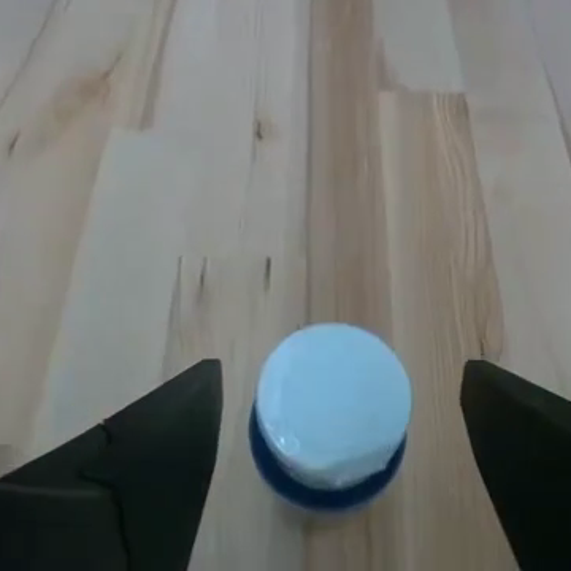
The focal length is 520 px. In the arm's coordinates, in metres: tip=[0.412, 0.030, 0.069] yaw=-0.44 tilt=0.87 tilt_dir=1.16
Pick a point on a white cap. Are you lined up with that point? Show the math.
White cap: pixel (332, 389)
Going straight down, the gripper lands at: (353, 379)
Gap right in the image ≈ -0.005 m
Gap up in the image ≈ -0.009 m
Image right, in the arm's axes = (cos(yaw), sin(yaw)) = (cos(-0.44), sin(-0.44)) = (0.905, -0.426)
Image up, in the arm's axes = (-sin(yaw), cos(yaw)) = (0.426, 0.905)
Move = gap right · image right + gap up · image up = -0.005 · (0.905, -0.426) + (-0.009) · (0.426, 0.905) = (-0.008, -0.006) m
Goal = tip + move = (0.412, 0.030) + (-0.008, -0.006) = (0.404, 0.024) m
Distance to move = √((-0.008)² + (-0.006)²) = 0.010 m
Lined up (within 0.02 m)? 0.010 < 0.02, so yes
